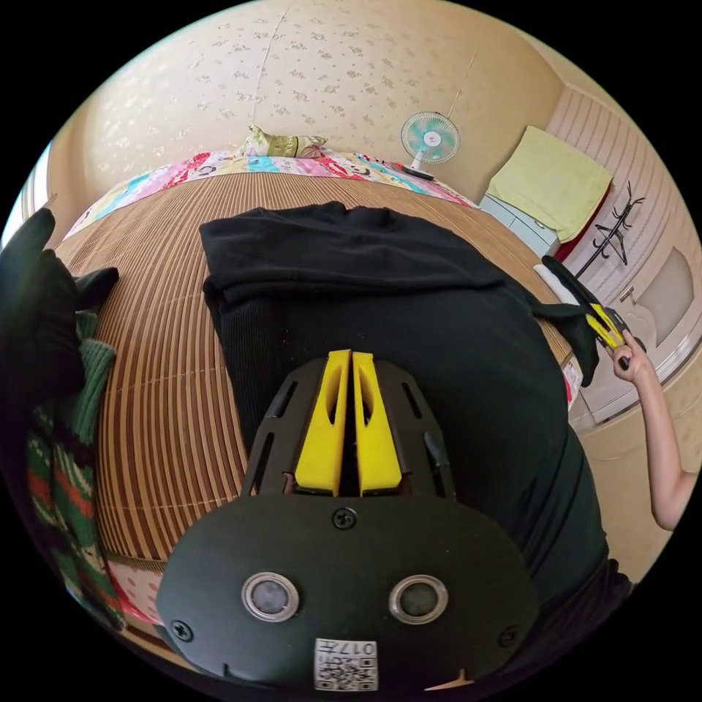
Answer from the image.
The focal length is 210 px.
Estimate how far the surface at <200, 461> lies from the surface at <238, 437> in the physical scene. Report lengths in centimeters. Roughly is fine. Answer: Roughly 3 cm.
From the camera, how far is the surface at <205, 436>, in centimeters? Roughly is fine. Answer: It's roughly 12 cm from the lens.
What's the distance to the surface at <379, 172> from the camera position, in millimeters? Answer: 796 mm, roughly.
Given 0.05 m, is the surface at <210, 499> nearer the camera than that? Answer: No.
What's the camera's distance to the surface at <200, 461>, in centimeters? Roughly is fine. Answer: It's roughly 11 cm from the lens.
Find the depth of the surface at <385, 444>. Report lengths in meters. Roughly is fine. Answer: Close to 0.07 m.
